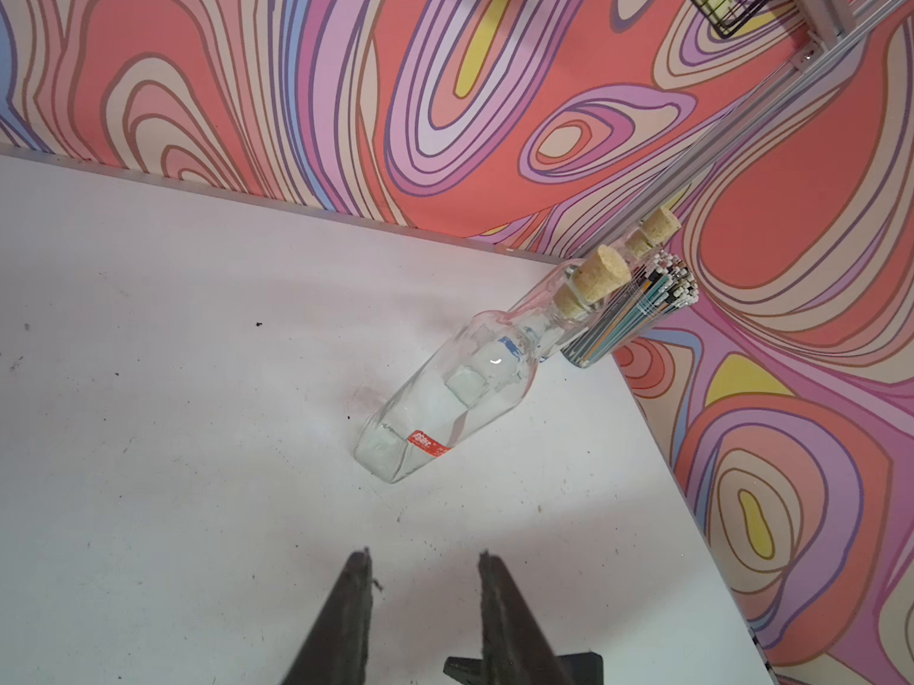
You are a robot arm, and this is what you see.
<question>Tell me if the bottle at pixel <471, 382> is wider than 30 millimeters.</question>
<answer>Yep.</answer>
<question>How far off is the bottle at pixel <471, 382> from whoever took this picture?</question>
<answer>Roughly 26.1 centimeters from the viewpoint.</answer>
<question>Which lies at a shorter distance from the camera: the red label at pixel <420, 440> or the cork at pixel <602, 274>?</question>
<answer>The cork, by the look of it.</answer>
